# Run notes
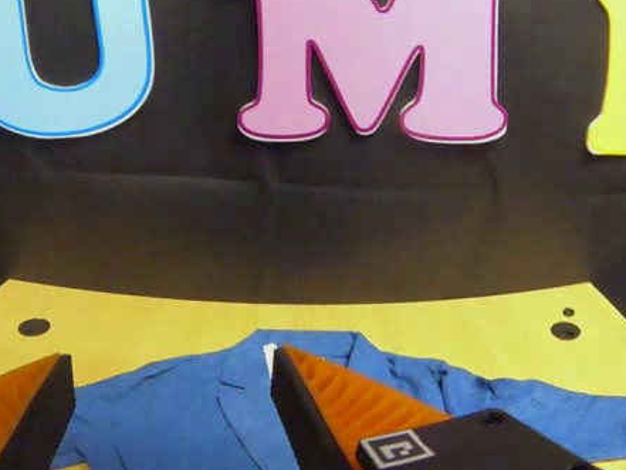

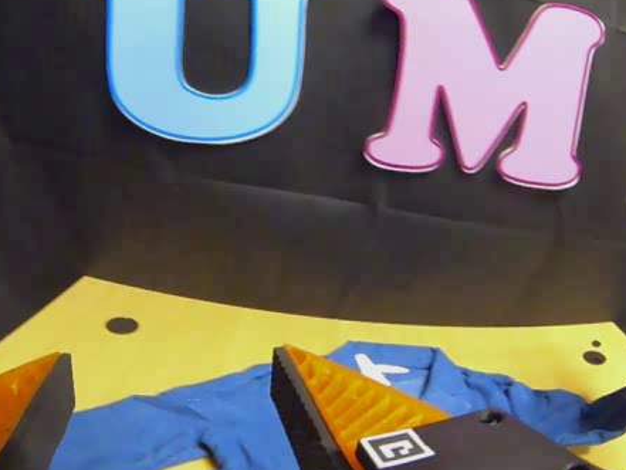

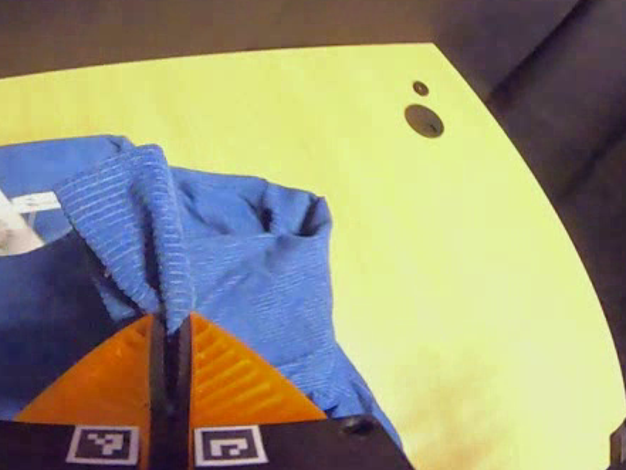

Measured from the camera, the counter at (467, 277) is 46.3 cm away.
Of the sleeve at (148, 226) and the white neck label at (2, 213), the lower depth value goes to the sleeve.
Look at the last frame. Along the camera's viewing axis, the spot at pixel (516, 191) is 55.6 cm out.
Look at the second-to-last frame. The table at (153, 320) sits 70.2 cm from the camera.
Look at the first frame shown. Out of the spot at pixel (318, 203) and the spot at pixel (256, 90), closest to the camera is the spot at pixel (256, 90).
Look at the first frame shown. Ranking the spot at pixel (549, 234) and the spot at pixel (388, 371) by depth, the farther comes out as the spot at pixel (549, 234).
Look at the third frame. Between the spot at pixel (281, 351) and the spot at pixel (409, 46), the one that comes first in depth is the spot at pixel (281, 351).
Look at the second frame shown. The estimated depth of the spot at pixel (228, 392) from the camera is 53.7 cm.
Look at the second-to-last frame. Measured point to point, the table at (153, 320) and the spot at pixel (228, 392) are 23.7 cm apart.
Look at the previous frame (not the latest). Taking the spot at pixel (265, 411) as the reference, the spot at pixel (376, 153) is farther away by 13.7 cm.
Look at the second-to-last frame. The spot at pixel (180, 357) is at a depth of 62.6 cm.
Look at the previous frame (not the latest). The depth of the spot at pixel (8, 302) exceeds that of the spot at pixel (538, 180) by 12.4 cm.
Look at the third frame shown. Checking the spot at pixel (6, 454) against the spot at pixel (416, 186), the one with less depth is the spot at pixel (6, 454).
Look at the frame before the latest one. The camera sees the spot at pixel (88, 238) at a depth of 71.7 cm.
